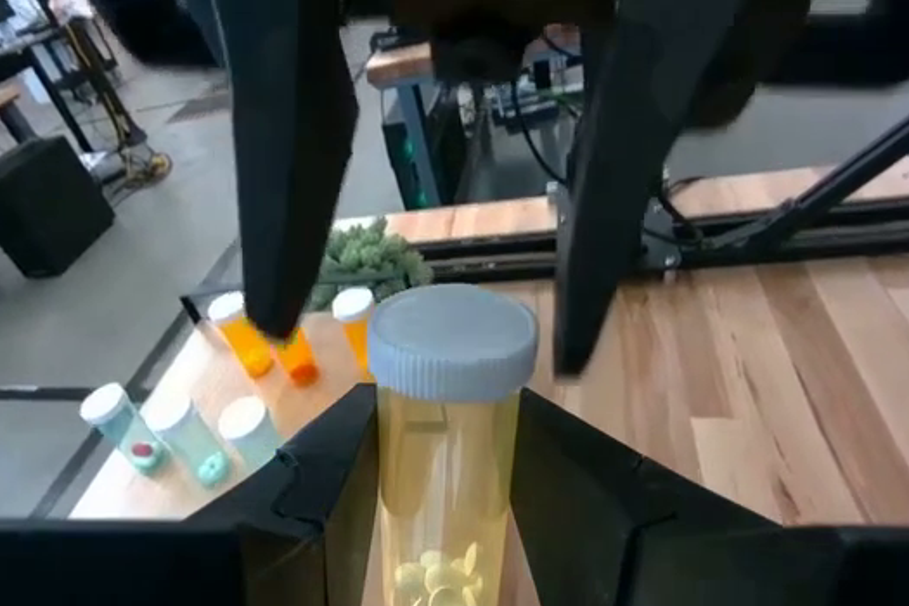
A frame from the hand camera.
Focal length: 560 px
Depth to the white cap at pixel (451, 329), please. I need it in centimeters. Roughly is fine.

The white cap at pixel (451, 329) sits about 9 centimeters away.

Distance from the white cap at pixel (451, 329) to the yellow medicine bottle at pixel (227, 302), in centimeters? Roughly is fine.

Around 33 centimeters.

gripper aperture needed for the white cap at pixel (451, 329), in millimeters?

Probably around 26 millimeters.

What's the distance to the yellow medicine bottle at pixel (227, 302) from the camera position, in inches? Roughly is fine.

Approximately 15 inches.

